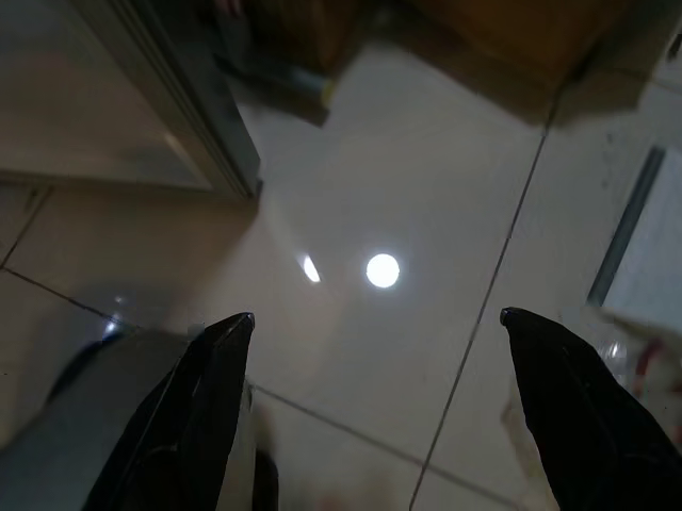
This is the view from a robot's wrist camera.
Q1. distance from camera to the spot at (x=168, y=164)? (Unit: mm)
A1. 421 millimeters

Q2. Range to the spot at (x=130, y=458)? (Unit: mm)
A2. 65 millimeters

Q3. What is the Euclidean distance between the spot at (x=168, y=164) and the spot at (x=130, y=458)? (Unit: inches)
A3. 16 inches

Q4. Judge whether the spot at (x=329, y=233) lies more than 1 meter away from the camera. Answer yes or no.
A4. No

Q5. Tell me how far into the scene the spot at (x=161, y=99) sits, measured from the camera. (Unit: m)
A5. 0.30 meters

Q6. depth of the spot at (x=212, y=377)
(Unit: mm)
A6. 85 millimeters

